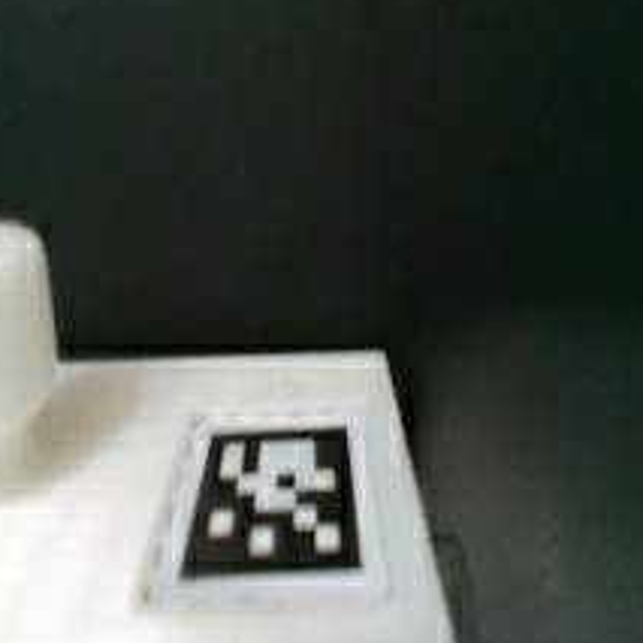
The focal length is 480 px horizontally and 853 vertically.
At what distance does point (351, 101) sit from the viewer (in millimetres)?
97

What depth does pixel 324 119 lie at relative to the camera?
97 mm

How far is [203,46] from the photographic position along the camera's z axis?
0.311 feet

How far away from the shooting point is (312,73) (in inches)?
3.77

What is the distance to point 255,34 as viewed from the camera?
0.310 ft

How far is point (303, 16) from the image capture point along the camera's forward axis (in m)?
0.09

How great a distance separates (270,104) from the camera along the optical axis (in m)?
0.10

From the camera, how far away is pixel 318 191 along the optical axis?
0.328 feet

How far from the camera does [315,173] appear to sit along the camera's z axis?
99 mm
